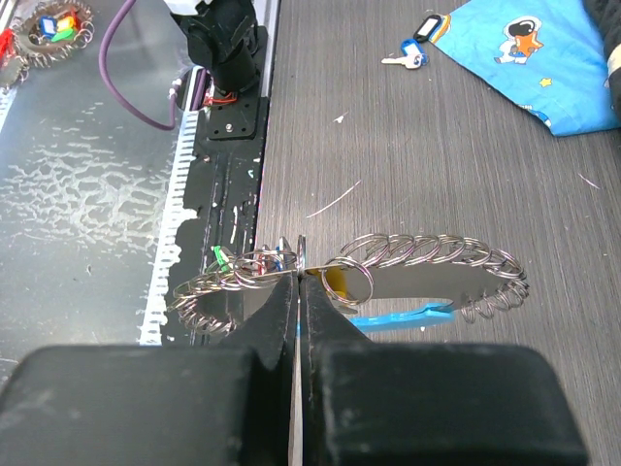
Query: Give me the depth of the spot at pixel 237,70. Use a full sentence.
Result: Relative to the camera, the spot at pixel 237,70 sits at a depth of 49.9cm.
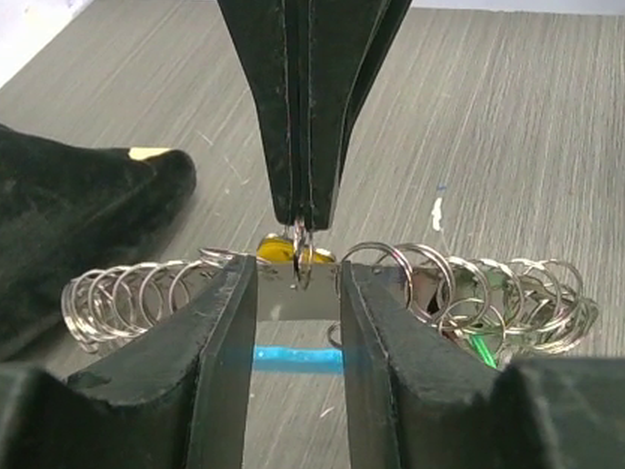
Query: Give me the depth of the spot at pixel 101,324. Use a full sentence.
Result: Relative to the camera, the spot at pixel 101,324 sits at a depth of 18.0cm.
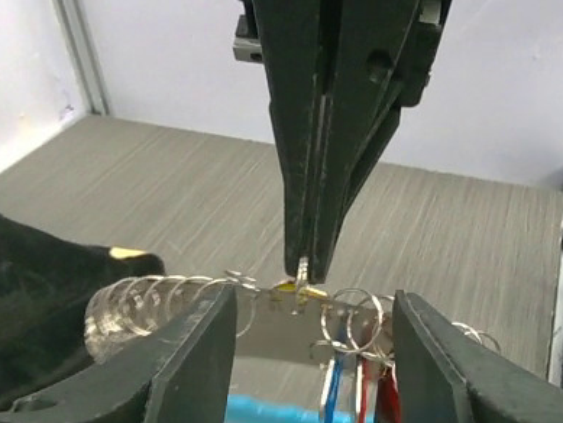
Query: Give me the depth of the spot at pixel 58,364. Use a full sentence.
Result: Relative to the camera, the spot at pixel 58,364 sits at a depth of 45.0cm.
